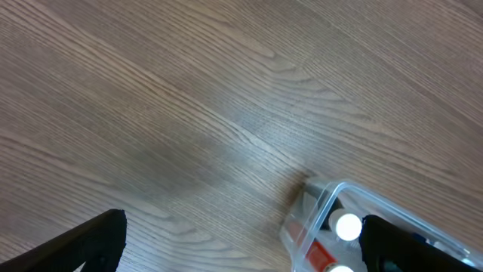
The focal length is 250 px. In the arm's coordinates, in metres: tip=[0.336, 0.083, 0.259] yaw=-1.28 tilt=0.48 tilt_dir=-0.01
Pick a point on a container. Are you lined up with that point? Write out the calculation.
Container: pixel (321, 251)
Where the gripper would land: (213, 159)
Gap right in the picture: about 0.118 m
Gap up in the picture: about -0.095 m
Picture right, in the arm's axes = (cos(yaw), sin(yaw)) = (cos(-1.28), sin(-1.28)) = (0.287, -0.958)
Picture up, in the arm's axes = (-sin(yaw), cos(yaw)) = (0.958, 0.287)
Move = gap right * picture right + gap up * picture up = 0.118 * (0.287, -0.958) + (-0.095) * (0.958, 0.287) = (-0.057, -0.140) m
Target = tip + move = (0.336, 0.083) + (-0.057, -0.140) = (0.279, -0.057) m
Length of the move = sqrt((-0.057)^2 + (-0.140)^2) = 0.151 m
Lined up (within 0.02 m)? 0.151 >= 0.02, so no
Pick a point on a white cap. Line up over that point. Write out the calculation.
White cap: pixel (344, 221)
Where the gripper would land: (213, 159)
Gap right in the picture: about 0.136 m
Gap up in the picture: about -0.055 m
Picture right, in the arm's axes = (cos(yaw), sin(yaw)) = (cos(-1.28), sin(-1.28)) = (0.287, -0.958)
Picture up, in the arm's axes = (-sin(yaw), cos(yaw)) = (0.958, 0.287)
Move = gap right * picture right + gap up * picture up = 0.136 * (0.287, -0.958) + (-0.055) * (0.958, 0.287) = (-0.014, -0.146) m
Target = tip + move = (0.336, 0.083) + (-0.014, -0.146) = (0.322, -0.063) m
Length of the move = sqrt((-0.014)^2 + (-0.146)^2) = 0.147 m
Lined up to begin with (within 0.02 m)? 0.147 >= 0.02, so no
